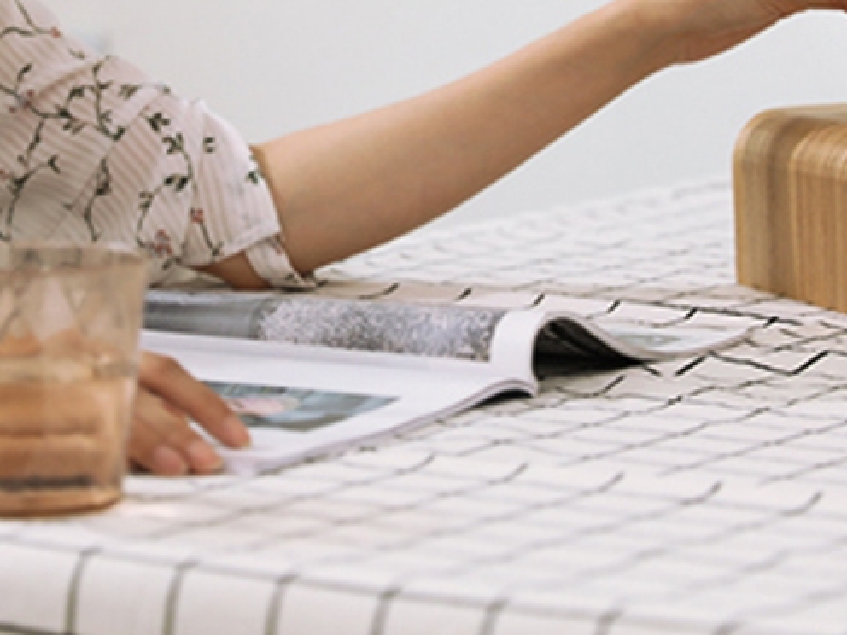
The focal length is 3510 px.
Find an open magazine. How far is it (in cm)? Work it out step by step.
Pixel: (388, 357)
Edges: (147, 347), (747, 326)
Apparent span = sqrt((747 - 147)^2 + (347 - 326)^2) = 600 px
Actual span: about 29.0 cm
Depth = focal length * actual span / apparent span = 3510 * 29.0 / 600 = 169.7 cm
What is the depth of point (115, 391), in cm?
143.7
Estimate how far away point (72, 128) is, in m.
1.968
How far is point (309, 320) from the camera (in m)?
1.742
